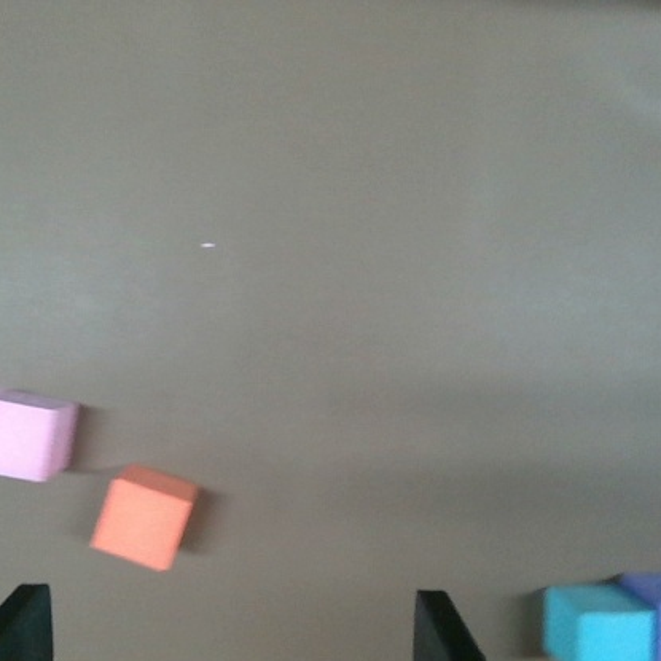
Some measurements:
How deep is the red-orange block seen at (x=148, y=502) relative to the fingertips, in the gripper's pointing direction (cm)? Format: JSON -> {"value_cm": 32.3}
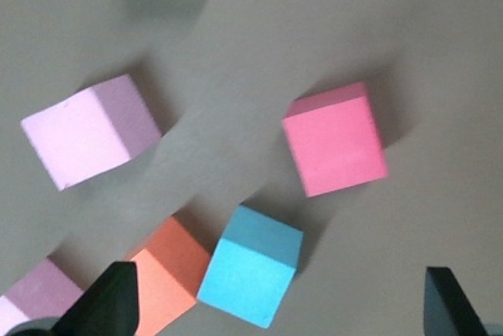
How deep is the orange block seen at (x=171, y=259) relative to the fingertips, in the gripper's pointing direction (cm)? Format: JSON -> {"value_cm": 22.2}
